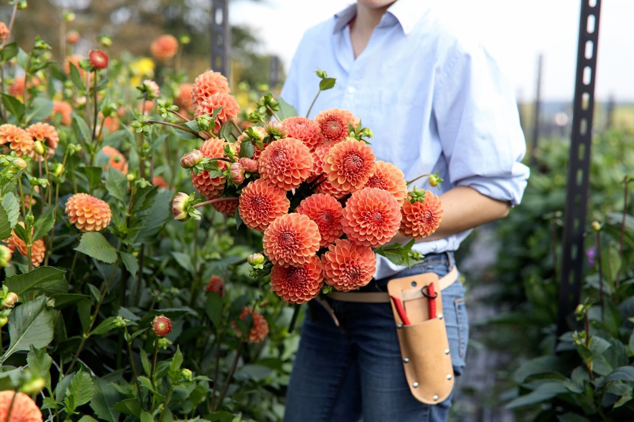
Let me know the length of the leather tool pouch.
Roughly 0.7 ft
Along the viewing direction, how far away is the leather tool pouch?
Roughly 4.9 ft
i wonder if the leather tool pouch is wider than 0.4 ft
No
